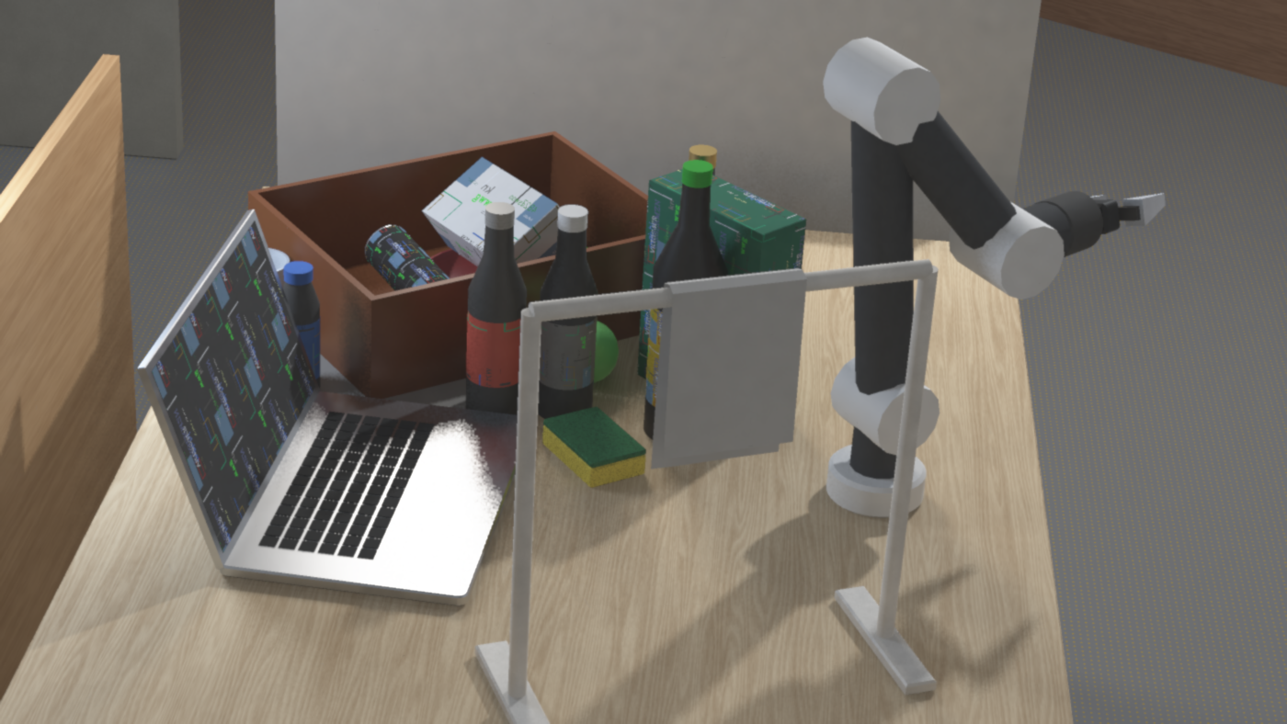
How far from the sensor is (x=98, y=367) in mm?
3091

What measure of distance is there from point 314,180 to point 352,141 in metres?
0.393

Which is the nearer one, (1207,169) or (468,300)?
(468,300)

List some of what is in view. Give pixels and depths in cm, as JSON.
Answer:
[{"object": "box", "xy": [468, 214], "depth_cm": 280.5}, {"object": "bottle", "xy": [495, 318], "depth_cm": 257.5}]

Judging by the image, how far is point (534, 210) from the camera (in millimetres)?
2751

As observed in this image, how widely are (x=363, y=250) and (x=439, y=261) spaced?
11.2cm

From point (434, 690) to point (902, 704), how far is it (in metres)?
0.413

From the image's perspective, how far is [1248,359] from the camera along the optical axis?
4.391 meters

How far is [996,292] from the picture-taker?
297.0 centimetres

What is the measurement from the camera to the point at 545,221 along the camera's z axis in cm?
274.0

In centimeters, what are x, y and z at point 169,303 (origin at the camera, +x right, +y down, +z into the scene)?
(-81.9, -10.1, 435.5)

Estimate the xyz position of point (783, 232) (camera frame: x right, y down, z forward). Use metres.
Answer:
(0.142, -0.131, 2.550)

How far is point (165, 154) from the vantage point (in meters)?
4.882

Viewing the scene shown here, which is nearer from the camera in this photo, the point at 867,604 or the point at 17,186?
the point at 867,604

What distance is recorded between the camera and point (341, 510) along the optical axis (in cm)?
243.7

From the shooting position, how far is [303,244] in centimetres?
271.5

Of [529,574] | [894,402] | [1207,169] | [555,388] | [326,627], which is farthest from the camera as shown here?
[1207,169]

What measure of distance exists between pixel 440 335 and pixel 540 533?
12.41 inches
